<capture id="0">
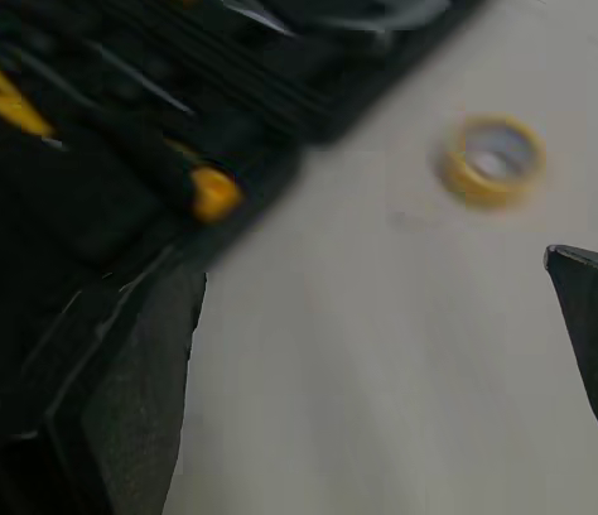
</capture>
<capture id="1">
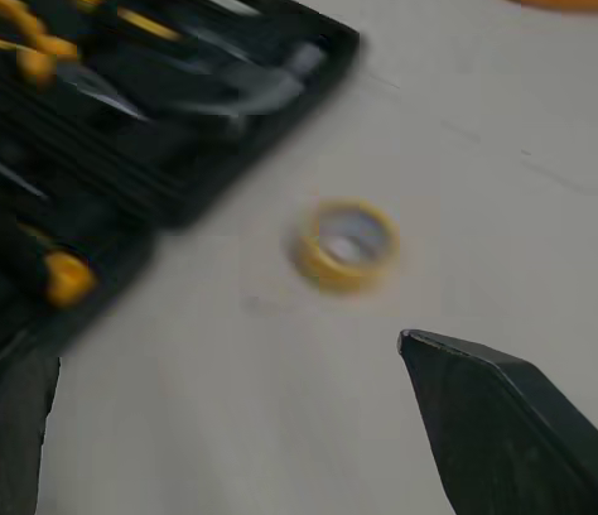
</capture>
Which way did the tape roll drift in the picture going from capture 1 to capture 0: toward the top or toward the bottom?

toward the top

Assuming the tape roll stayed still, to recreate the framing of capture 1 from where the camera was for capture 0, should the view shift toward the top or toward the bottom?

toward the top

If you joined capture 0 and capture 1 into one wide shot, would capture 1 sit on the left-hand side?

no

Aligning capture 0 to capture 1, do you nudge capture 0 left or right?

left

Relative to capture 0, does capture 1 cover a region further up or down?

up

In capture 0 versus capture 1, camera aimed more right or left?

left

